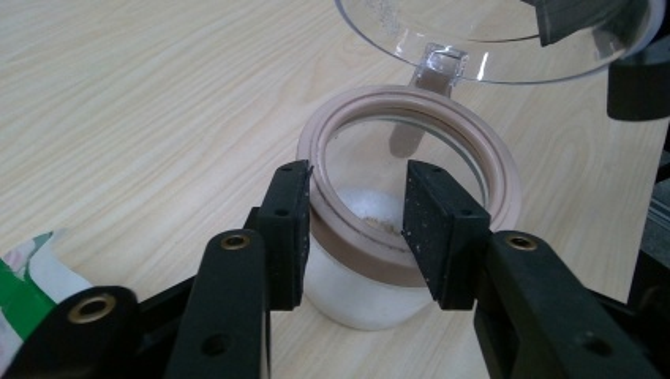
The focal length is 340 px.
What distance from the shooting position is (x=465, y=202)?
84 mm

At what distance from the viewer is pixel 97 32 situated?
282 mm

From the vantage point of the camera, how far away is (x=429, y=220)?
89 millimetres

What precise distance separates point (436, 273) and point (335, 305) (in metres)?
0.09

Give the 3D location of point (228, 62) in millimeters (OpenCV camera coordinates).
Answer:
(-87, -104, 278)

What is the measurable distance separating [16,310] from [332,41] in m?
0.28

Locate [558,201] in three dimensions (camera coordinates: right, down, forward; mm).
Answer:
(155, 8, 237)

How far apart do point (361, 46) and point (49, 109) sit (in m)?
0.24

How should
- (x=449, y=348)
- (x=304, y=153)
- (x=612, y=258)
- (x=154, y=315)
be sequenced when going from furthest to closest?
(x=612, y=258) → (x=449, y=348) → (x=304, y=153) → (x=154, y=315)

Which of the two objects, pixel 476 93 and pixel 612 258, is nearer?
pixel 612 258

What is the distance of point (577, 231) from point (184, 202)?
25.3 centimetres

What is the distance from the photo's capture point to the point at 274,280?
0.265 ft

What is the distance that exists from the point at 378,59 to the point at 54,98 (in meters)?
0.25

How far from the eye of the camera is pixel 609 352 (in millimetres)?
48

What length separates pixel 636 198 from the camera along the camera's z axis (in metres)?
0.25

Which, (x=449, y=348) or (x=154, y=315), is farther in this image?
(x=449, y=348)

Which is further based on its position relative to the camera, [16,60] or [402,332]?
[16,60]

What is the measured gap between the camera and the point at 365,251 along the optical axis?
0.321 ft

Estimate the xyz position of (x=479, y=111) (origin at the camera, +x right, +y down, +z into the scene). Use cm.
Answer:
(11.7, -6.4, 27.8)

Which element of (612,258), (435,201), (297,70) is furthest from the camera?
(297,70)

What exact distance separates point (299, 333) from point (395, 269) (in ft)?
0.32

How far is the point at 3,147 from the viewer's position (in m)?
0.21

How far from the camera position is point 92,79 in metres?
0.25
